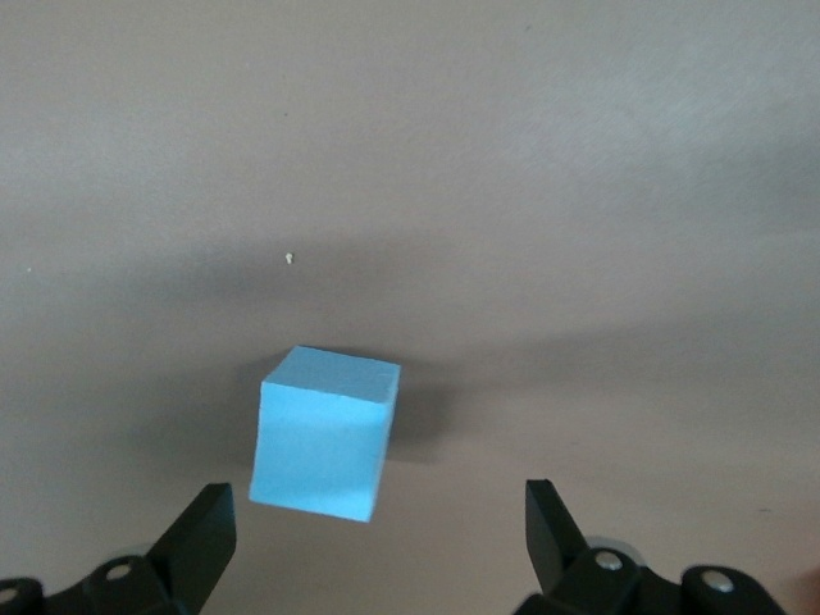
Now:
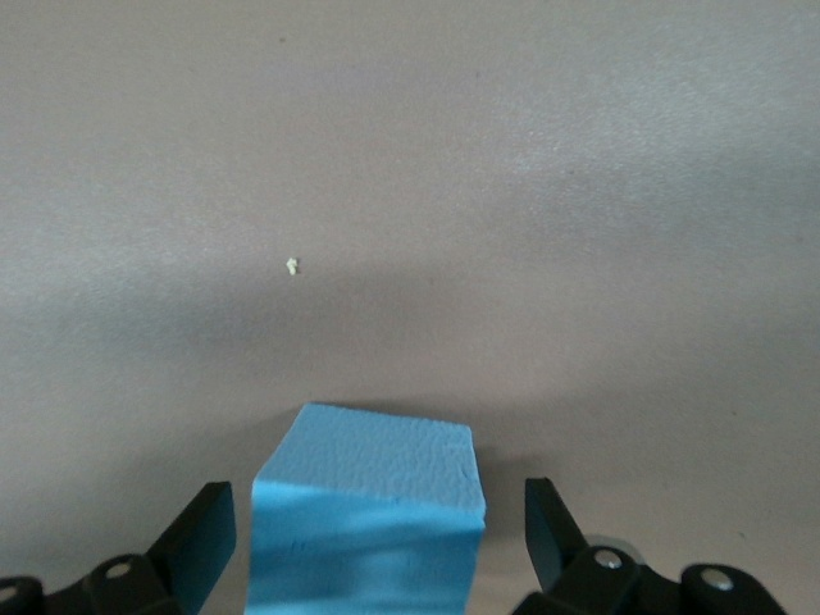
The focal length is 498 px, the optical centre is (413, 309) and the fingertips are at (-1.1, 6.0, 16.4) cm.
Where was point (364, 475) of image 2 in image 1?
[324, 384]
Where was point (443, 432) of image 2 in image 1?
[381, 367]
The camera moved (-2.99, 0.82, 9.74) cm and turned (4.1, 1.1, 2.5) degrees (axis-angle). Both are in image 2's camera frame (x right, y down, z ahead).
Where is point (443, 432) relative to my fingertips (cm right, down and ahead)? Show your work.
Match in image 1: (381, 367)
Lens distortion: small
Corrected for the turn = (381, 367) rotated by (-4.1, -1.1, -2.5) degrees = (374, 405)
Parallax in x = 374 - 443 = -69 px
Pixels from centre = 374 - 413 = -39 px
Depth = (focal length · move right - pixels from centre · move ahead) / parallax = (498 · (-2.99) - (-39) · 9.74) / (-69) = (-1489.02 - (-379.86)) / (-69) = -1109.16 / (-69) = 16.1 cm
Right of the camera = (x - centre x) · depth / focal length = (443 - 413) · 16.1 / 498 = 1.0 cm
Down from the camera = (y - centre y) · depth / focal length = (432 - 309) · 16.1 / 498 = 4.0 cm
From the fingertips = (right, down, depth) - fingertips = (1.0, 4.0, 16.1) - (-1.1, 6.0, 16.4) = (2.1, -2.0, -0.3) cm
Between the fingers? no
